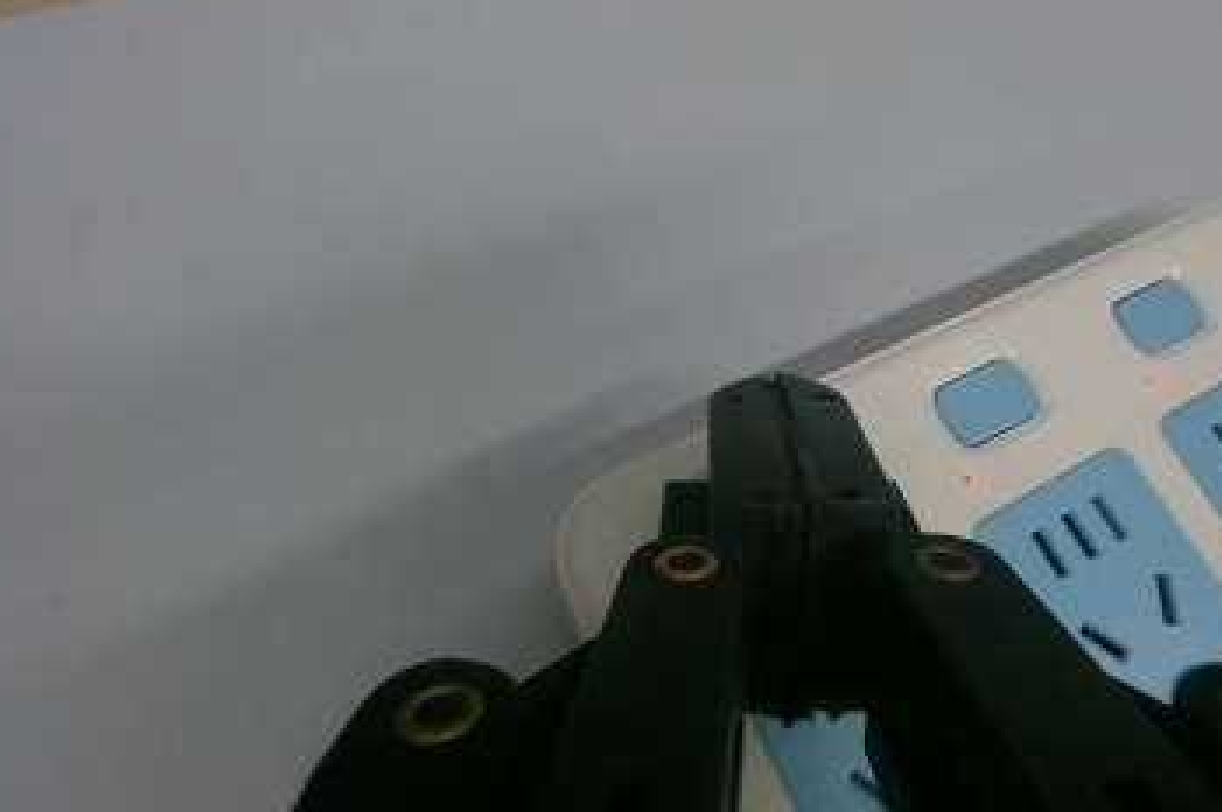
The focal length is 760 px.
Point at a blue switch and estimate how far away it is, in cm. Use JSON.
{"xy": [985, 400], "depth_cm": 12.5}
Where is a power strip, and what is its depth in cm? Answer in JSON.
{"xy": [1160, 421], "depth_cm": 12.8}
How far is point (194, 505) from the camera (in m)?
0.132
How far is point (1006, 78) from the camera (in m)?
0.199
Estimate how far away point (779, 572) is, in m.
0.079
